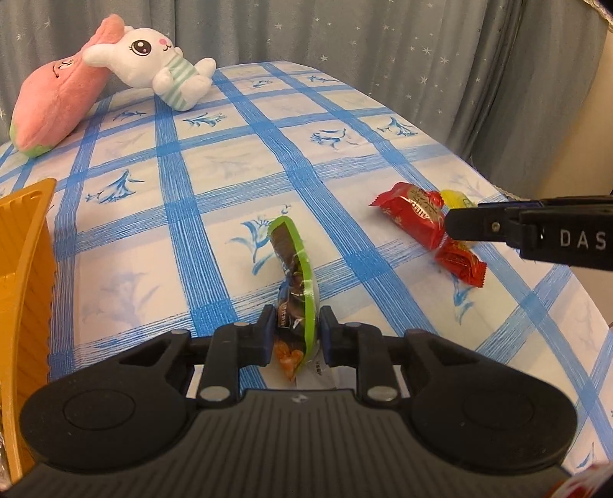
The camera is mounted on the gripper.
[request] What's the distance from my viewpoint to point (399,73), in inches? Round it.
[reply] approximately 33 in
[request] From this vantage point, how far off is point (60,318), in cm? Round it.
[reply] approximately 15 cm
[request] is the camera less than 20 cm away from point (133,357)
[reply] yep
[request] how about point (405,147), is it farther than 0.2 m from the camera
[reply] yep
